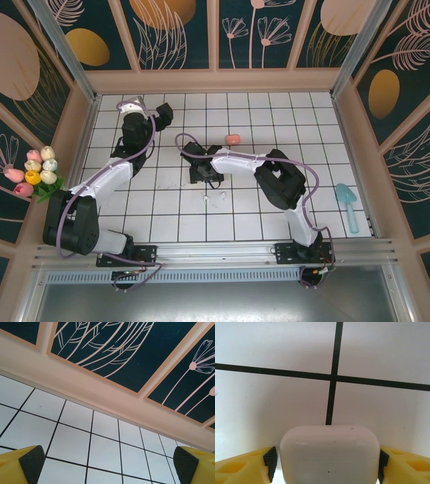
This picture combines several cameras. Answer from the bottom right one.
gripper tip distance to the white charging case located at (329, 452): 2.2 cm
